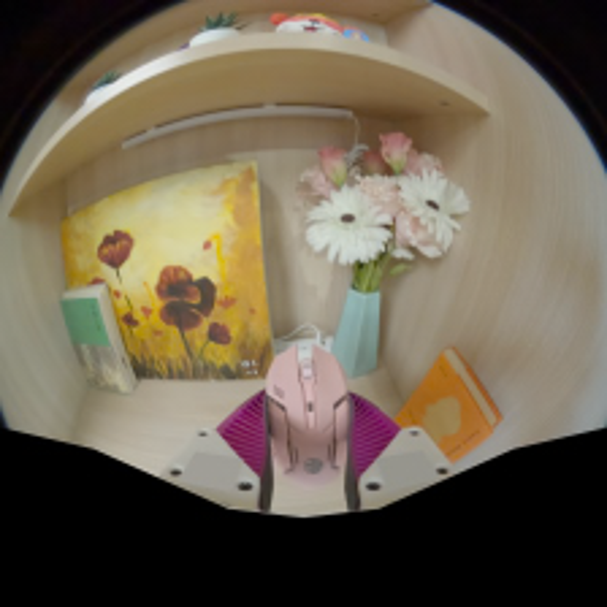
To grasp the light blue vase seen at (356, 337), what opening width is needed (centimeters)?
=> approx. 7.1 centimeters
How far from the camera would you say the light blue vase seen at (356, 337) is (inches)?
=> approx. 15.3 inches
